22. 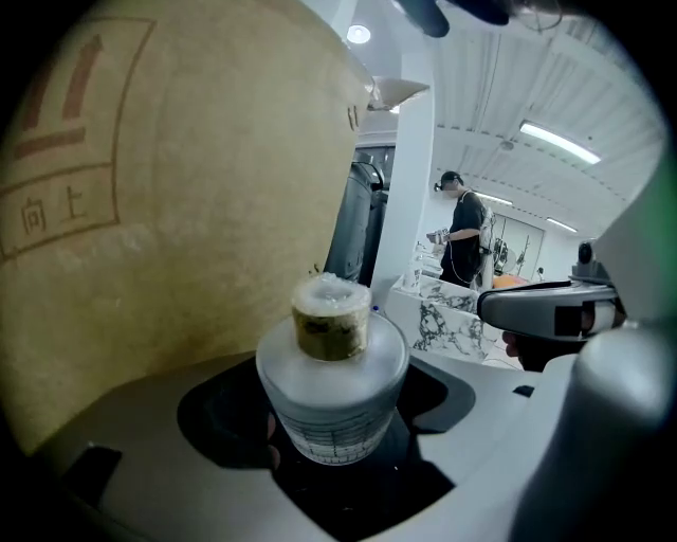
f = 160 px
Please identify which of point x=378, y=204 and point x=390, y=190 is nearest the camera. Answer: point x=390, y=190
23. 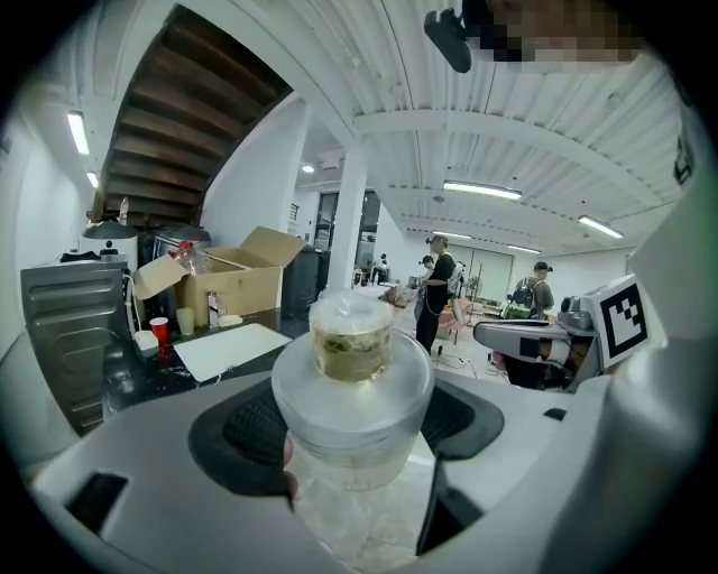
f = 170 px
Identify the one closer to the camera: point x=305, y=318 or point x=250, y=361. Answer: point x=250, y=361
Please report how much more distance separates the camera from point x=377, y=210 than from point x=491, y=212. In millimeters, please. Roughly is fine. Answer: 2476mm
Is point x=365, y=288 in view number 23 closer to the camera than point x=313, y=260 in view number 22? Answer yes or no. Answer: no
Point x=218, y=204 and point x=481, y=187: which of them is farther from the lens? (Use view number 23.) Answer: point x=481, y=187
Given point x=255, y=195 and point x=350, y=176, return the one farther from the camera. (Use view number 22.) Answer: point x=350, y=176
